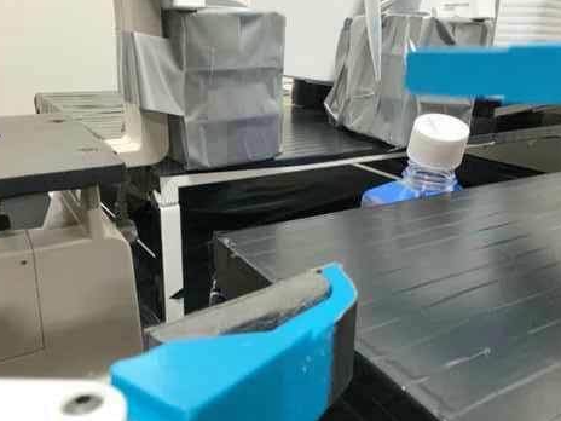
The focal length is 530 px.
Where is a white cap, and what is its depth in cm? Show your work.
Position in the image: (438, 137)
Edges: (411, 133), (464, 148)
Apparent size = sqrt((464 - 411)**2 + (148 - 133)**2) = 55 px
Actual size ~ 3.8 cm
Depth = focal length * actual size / apparent size = 530 * 3.8 / 55 = 36.6 cm
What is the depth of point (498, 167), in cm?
68.1
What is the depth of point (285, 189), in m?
0.804
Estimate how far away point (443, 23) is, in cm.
44.4
